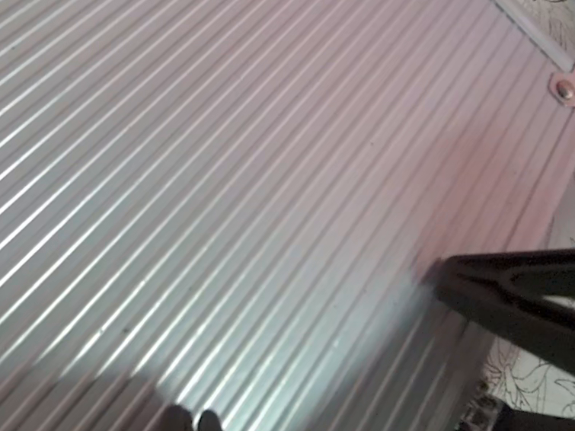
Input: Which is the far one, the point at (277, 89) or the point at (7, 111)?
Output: The point at (277, 89).
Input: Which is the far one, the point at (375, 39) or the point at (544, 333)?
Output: The point at (375, 39).
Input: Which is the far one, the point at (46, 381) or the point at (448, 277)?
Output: The point at (448, 277).
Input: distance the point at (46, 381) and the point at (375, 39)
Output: Around 11 centimetres.
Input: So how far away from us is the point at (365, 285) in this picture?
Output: Around 12 centimetres.
